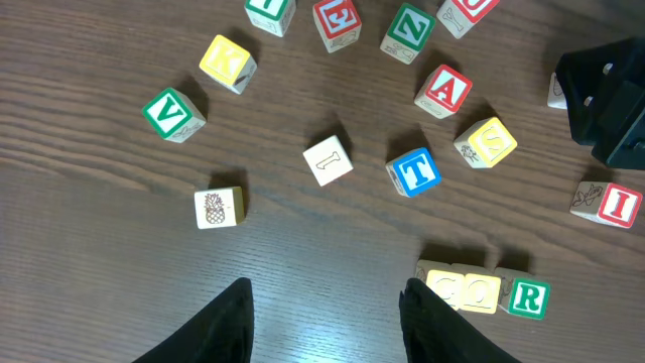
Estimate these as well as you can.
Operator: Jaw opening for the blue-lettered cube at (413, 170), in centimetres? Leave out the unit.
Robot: 3.3
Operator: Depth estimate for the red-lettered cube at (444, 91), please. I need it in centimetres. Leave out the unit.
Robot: 25.5
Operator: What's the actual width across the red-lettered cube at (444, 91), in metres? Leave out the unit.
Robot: 0.031
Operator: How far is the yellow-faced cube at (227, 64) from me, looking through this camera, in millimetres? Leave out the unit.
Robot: 252
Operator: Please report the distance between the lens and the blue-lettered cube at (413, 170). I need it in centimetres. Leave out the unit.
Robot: 25.7
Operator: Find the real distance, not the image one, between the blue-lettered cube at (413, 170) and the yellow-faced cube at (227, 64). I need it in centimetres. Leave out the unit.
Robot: 16.7
